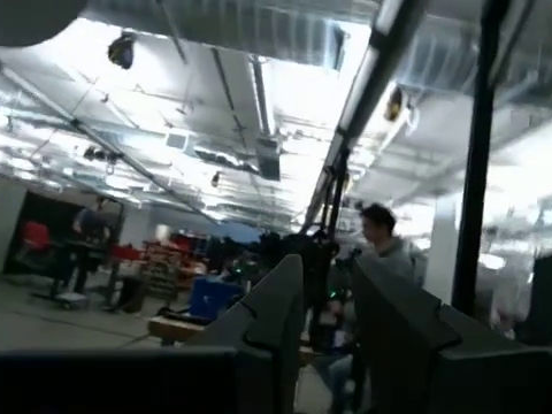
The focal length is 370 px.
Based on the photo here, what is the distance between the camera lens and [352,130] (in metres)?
2.909

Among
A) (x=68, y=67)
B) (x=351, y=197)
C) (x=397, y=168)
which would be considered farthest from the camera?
(x=351, y=197)

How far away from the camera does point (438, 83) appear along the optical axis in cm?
261.7

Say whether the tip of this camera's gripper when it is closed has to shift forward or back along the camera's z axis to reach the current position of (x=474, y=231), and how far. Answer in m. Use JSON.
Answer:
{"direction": "forward", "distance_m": 0.635}

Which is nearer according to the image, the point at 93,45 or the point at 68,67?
the point at 93,45

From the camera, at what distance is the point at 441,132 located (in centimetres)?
397.0

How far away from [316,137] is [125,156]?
3.107 meters

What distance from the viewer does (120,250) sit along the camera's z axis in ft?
18.861

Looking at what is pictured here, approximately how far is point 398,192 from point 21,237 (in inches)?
217.68

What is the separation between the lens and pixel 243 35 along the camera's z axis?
8.654 ft

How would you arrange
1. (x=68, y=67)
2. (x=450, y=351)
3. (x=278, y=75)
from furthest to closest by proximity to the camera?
(x=68, y=67), (x=278, y=75), (x=450, y=351)

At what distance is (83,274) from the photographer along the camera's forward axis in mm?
5627

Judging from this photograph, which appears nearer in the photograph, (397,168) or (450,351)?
(450,351)

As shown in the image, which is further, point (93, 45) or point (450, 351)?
point (93, 45)

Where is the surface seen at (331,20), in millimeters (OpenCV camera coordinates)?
(363, -1207, 2386)

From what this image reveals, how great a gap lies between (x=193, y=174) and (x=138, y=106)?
139.3 centimetres

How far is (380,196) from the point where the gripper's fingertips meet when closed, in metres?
5.573

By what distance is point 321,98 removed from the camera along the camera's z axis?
12.660 ft

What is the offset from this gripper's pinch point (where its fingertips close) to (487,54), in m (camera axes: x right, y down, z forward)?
(0.462, -0.366, 0.704)

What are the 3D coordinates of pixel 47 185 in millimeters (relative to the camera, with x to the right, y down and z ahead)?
(-3431, -320, 5818)

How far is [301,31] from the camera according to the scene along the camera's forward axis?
2.523 metres

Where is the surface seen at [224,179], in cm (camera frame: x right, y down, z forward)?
(-80.5, -43.1, 603.5)

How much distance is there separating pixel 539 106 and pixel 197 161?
15.366 ft

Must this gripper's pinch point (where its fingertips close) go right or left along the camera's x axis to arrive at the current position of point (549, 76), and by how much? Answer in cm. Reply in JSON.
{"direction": "right", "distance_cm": 182.4}

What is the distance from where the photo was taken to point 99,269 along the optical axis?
223.96 inches

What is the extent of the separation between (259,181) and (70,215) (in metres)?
2.879

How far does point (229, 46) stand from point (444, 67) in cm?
153.8
